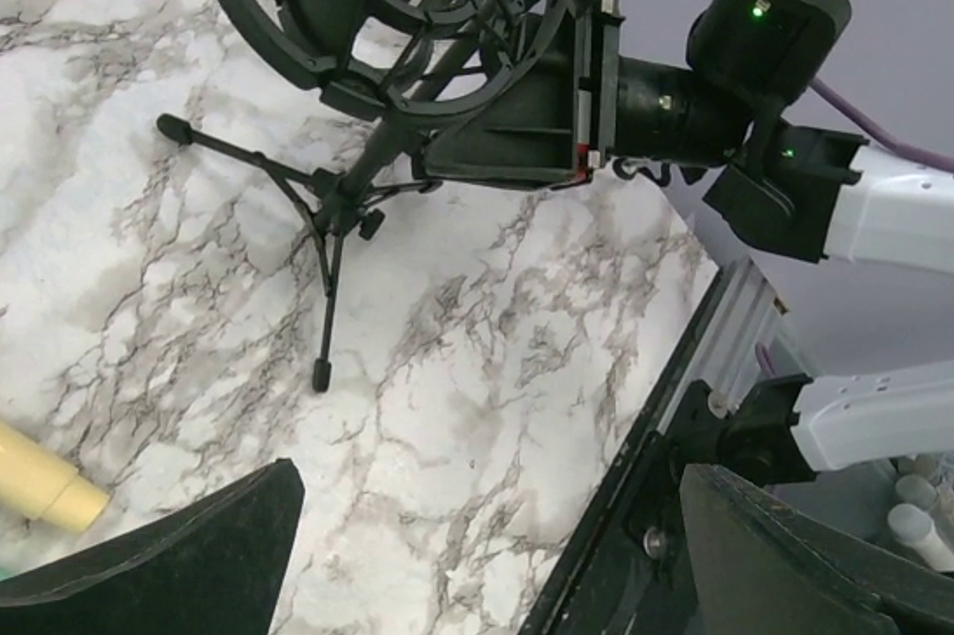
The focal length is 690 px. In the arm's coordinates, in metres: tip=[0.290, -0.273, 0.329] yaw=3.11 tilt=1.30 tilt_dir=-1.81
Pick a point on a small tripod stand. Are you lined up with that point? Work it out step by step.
Small tripod stand: pixel (347, 196)
Where the gripper would land if lowered vertically: (188, 588)
Gap right in the picture ≈ 0.040 m
Gap up in the picture ≈ 0.234 m
Picture right, in the arm's axes = (cos(yaw), sin(yaw)) = (cos(3.11), sin(3.11)) = (-1.000, 0.032)
Picture up, in the arm's axes = (-sin(yaw), cos(yaw)) = (-0.032, -1.000)
Move = gap right × picture right + gap up × picture up = 0.040 × (-1.000, 0.032) + 0.234 × (-0.032, -1.000) = (-0.047, -0.233) m
New position = tip + move = (0.290, -0.273) + (-0.047, -0.233) = (0.243, -0.506) m
Distance to move = √((-0.047)² + (-0.233)²) = 0.238 m
Lined up (within 0.02 m)? 0.238 ≥ 0.02, so no
